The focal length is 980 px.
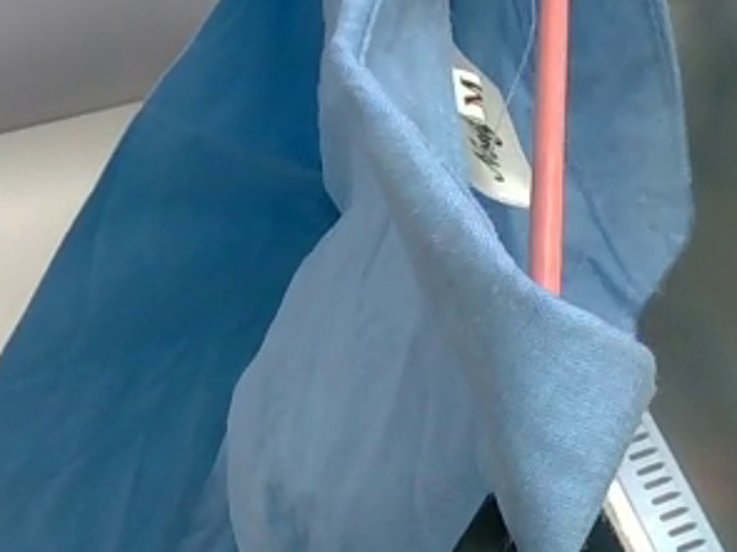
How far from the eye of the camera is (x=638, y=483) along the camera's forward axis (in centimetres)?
56.9

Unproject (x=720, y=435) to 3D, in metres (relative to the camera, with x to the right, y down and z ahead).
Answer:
(0.221, 0.100, 0.584)

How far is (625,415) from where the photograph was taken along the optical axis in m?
0.109

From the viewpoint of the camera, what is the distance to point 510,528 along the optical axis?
112 mm

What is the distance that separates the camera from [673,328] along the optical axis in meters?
0.634

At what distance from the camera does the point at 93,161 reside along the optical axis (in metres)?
0.747

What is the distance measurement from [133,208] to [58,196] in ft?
1.387

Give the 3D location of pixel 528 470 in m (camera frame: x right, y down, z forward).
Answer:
(0.018, 0.022, 0.109)

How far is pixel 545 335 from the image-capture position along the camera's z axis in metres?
0.109

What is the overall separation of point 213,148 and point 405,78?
7.42 inches

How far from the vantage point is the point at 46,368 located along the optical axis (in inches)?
14.98

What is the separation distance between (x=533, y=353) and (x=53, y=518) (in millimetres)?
392

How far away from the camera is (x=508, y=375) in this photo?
110 millimetres

